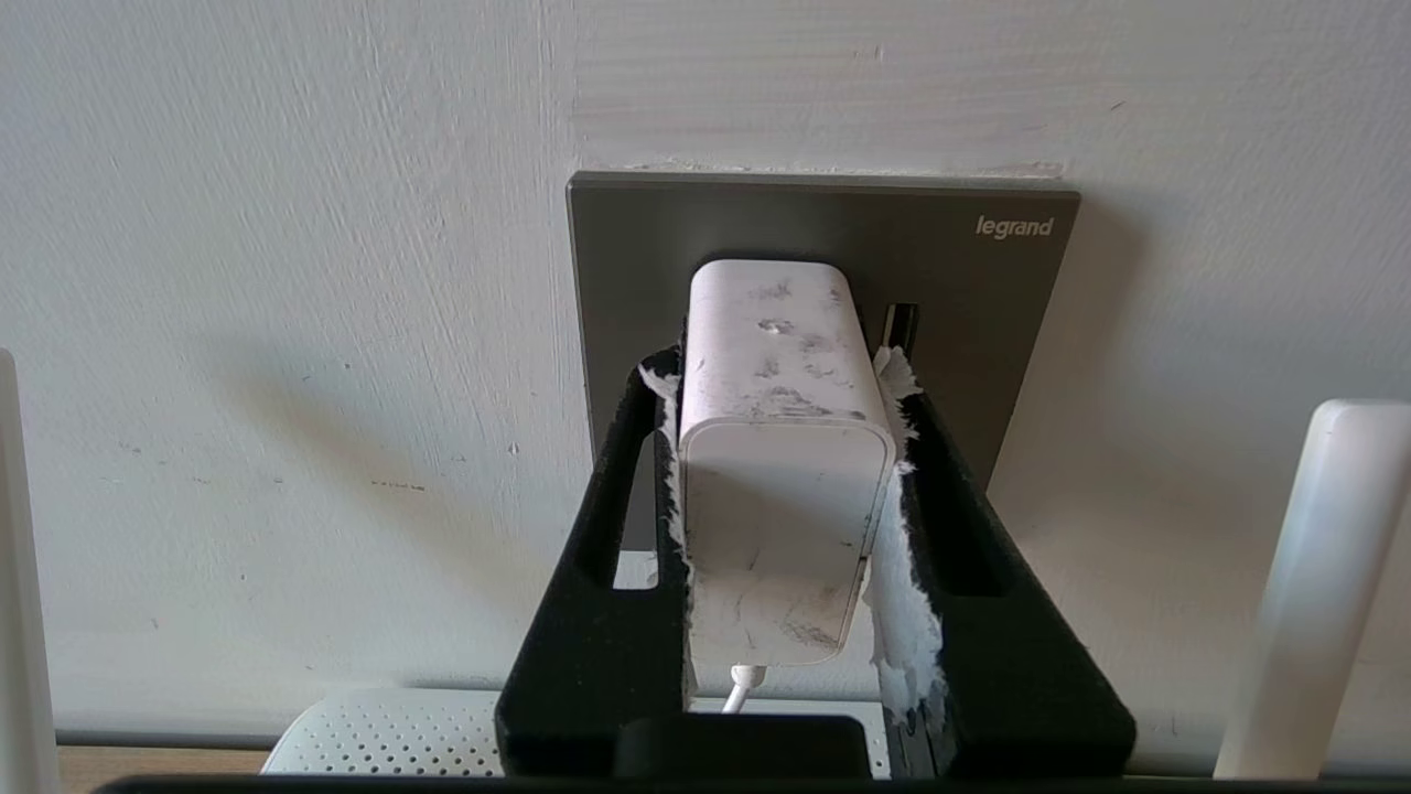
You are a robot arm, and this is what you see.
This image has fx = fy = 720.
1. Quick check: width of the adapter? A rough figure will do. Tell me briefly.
It's about 1 in across.
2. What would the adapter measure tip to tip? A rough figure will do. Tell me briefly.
I'd say 3 in.
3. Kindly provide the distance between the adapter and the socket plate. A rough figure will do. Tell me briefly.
Roughly 3 in.
